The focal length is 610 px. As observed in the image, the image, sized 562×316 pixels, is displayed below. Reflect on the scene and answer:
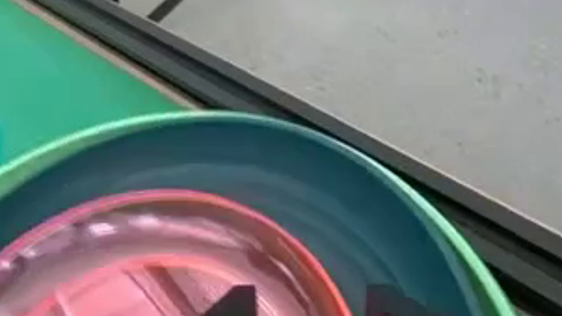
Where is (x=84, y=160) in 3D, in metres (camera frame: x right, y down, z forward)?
(-0.070, 0.001, 0.213)

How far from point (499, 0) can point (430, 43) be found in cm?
18.8

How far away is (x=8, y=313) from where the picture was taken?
0.644 feet

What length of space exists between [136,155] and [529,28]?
1.349 m

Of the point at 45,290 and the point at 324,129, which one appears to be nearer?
the point at 45,290

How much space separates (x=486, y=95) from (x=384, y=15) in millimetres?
377

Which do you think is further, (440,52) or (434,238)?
(440,52)

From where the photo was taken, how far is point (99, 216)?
201 mm

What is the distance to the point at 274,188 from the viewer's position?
18.4cm

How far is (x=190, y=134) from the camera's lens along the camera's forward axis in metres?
0.204

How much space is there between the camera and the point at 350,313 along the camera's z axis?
153 millimetres

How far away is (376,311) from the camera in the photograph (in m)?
0.096

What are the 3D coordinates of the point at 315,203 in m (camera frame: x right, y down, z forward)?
(0.010, 0.013, 0.175)

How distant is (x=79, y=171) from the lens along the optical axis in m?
0.212

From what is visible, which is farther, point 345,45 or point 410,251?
point 345,45

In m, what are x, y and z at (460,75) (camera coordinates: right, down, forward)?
(0.393, -0.180, 1.367)

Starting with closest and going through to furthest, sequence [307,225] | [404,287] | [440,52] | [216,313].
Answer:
[216,313] → [404,287] → [307,225] → [440,52]

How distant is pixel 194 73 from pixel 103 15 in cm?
8.8

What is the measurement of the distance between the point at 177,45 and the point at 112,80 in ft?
0.165

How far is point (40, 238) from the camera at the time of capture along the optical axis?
0.205 m

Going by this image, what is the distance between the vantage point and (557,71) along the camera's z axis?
1.292 metres

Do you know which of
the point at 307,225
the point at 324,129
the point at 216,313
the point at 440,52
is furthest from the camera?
the point at 440,52

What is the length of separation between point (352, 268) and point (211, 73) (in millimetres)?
149
